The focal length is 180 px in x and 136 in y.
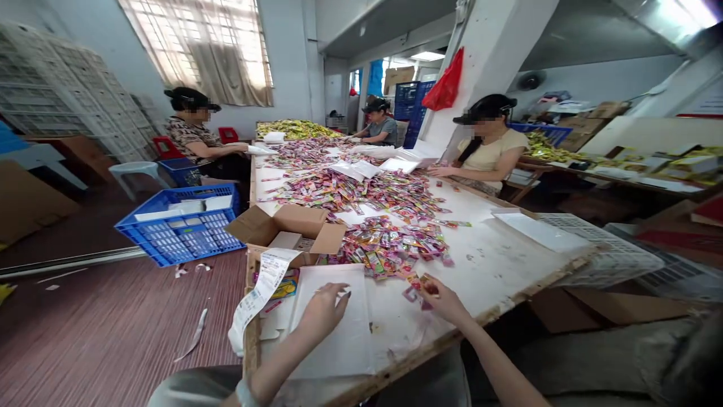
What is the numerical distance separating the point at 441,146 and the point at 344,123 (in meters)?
4.545

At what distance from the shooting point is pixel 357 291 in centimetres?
47.0

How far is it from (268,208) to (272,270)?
19.60 inches

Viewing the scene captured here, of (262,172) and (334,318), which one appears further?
(262,172)

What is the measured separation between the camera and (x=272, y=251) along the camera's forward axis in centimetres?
42.8

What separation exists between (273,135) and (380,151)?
1.432 meters

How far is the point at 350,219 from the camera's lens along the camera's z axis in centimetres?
77.4

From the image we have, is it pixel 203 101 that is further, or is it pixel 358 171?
pixel 203 101

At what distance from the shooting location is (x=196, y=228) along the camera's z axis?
109.5 centimetres

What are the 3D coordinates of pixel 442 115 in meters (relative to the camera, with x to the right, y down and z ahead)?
(0.635, -0.828, 1.256)

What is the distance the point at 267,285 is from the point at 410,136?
450.0 centimetres

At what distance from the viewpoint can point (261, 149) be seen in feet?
5.039

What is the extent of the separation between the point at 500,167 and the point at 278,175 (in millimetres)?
1358

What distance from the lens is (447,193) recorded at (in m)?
1.089

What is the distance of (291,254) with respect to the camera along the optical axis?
1.425 ft

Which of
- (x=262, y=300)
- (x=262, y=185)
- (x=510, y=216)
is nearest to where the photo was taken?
(x=262, y=300)

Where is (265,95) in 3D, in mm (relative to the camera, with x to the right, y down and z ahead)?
(-1959, -3184, 3947)

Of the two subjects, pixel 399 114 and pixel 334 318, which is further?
pixel 399 114

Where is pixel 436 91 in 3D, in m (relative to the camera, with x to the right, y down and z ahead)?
(0.538, -0.960, 1.142)

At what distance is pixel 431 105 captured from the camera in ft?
4.012

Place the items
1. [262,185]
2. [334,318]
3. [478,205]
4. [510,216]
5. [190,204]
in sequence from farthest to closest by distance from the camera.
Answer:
1. [190,204]
2. [262,185]
3. [478,205]
4. [510,216]
5. [334,318]

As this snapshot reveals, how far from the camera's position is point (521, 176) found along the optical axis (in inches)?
87.78

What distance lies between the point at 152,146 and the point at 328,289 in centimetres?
507.2
